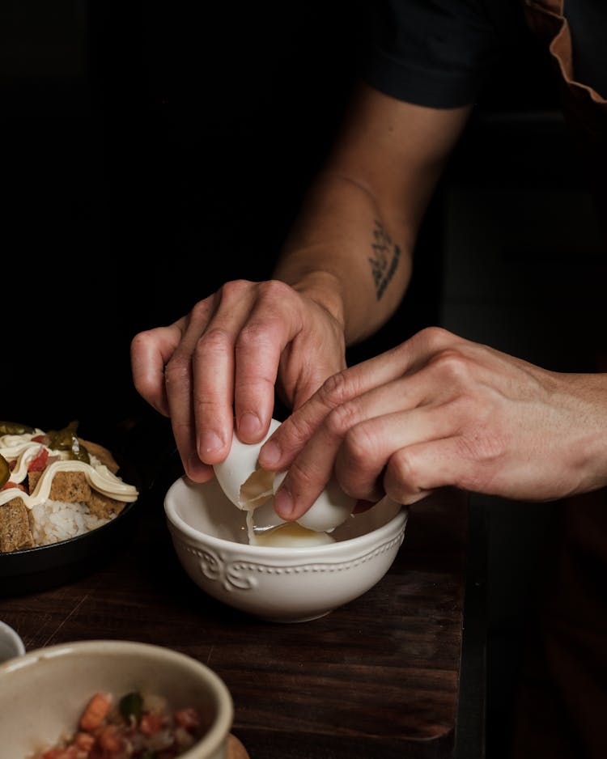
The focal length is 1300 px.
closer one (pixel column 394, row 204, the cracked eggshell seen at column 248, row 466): the cracked eggshell seen at column 248, row 466
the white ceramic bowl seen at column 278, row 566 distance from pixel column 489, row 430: 12.0 centimetres
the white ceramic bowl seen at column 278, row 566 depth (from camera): 61.0 centimetres
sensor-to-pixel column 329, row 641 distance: 63.1 centimetres
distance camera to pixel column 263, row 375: 67.5 centimetres
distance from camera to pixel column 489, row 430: 62.3 centimetres
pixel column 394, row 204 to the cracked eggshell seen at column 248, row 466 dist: 37.3 centimetres
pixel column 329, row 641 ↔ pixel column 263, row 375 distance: 14.0 centimetres
